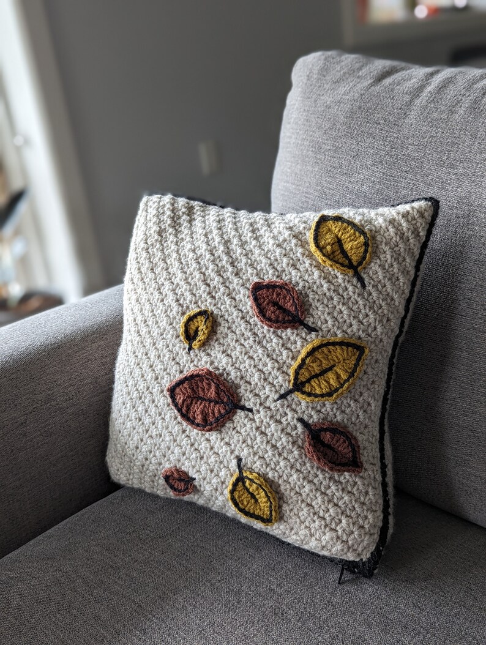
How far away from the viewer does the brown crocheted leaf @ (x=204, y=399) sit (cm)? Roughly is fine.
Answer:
The brown crocheted leaf @ (x=204, y=399) sits about 118 cm away.
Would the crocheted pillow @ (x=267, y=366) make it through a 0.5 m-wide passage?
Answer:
yes
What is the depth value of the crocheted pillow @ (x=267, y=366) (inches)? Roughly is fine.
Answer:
Estimated at 45 in.
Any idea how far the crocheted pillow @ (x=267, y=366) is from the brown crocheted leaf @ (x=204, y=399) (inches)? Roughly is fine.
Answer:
Best guess: 4 in.
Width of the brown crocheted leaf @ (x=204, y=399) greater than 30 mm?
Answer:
yes
